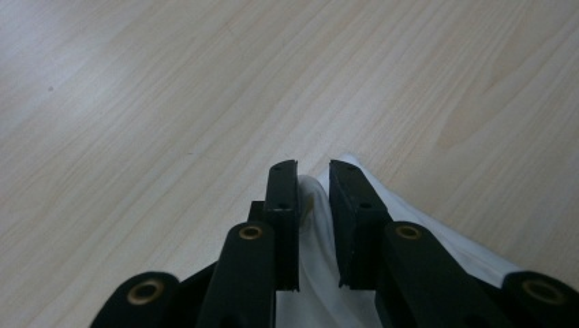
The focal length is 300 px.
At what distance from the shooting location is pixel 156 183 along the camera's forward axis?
177 mm

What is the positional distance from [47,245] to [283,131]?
15.4cm

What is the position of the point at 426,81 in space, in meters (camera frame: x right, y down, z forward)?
(0.083, -0.050, 0.179)

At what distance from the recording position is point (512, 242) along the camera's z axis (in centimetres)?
14.6

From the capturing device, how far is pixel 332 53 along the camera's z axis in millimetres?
193

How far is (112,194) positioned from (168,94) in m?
0.072

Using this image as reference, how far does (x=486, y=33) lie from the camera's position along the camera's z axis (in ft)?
0.607

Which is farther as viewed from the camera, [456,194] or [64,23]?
[64,23]

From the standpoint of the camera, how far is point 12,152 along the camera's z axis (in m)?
0.196

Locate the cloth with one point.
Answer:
(314, 226)

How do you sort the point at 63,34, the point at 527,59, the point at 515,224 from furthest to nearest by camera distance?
the point at 63,34, the point at 527,59, the point at 515,224

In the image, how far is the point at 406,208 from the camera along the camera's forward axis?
154mm

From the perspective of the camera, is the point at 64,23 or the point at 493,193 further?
the point at 64,23

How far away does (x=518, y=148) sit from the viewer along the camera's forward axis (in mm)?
161

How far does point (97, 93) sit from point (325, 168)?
0.541ft

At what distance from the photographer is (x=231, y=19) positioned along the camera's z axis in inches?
8.29

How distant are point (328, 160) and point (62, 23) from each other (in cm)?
23.3

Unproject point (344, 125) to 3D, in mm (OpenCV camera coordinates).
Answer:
(33, -23, 176)
